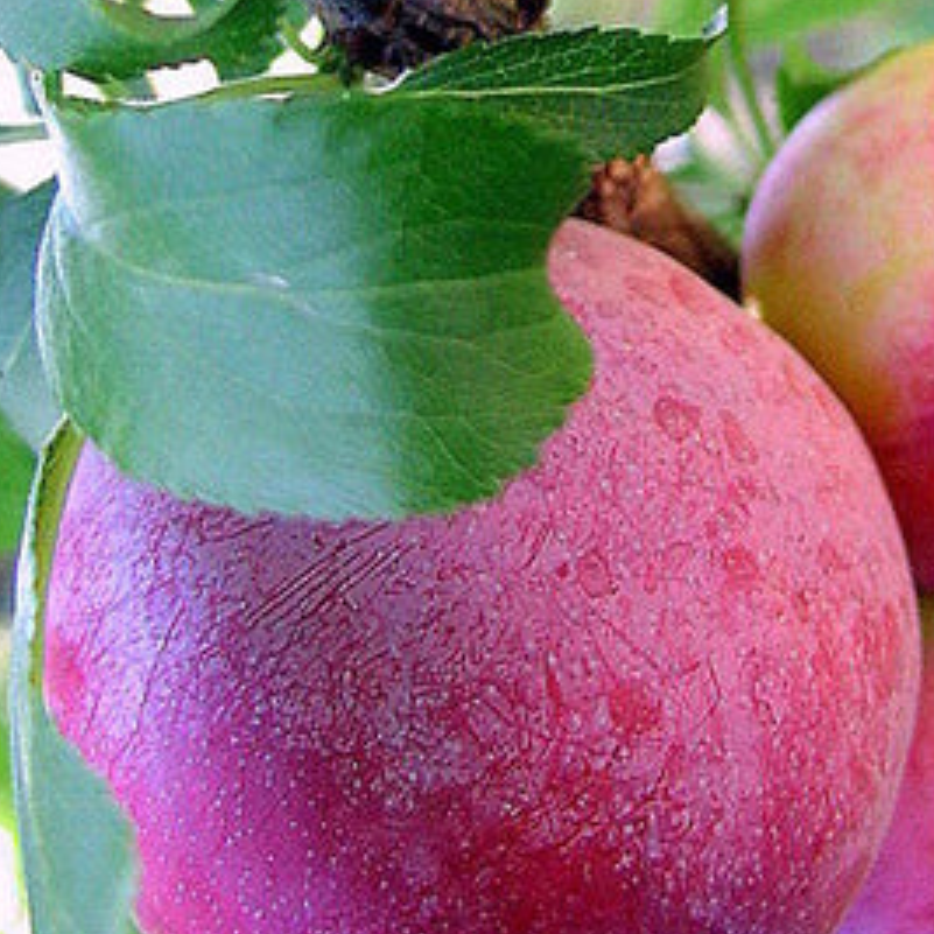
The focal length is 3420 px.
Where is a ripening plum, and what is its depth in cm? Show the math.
Pixel: (515, 729)
Edges: (152, 932), (886, 519)
Size in pixels = √((886 − 152)² + (932 − 519)²) = 842 px
Actual size ≈ 5.0 cm
Depth = focal length × actual size ÷ size in pixels = 3420 × 5.0 ÷ 842 = 20.3 cm
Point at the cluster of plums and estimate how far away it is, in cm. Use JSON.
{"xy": [729, 487], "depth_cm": 20.5}
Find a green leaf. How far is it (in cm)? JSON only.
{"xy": [57, 827], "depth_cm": 18.3}
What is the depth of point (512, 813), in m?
0.197
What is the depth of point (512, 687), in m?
0.197
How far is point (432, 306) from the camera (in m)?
0.188
